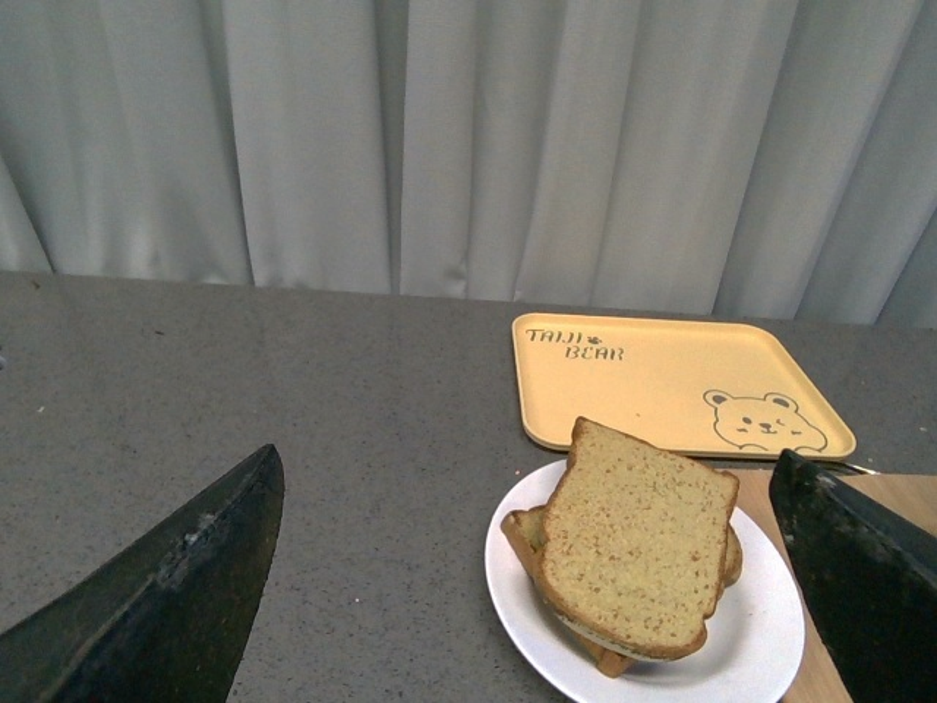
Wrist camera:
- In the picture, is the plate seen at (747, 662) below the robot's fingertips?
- Yes.
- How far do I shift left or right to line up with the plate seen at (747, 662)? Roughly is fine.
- Probably 15cm right.
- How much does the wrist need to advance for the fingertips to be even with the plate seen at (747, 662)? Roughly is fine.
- About 12cm.
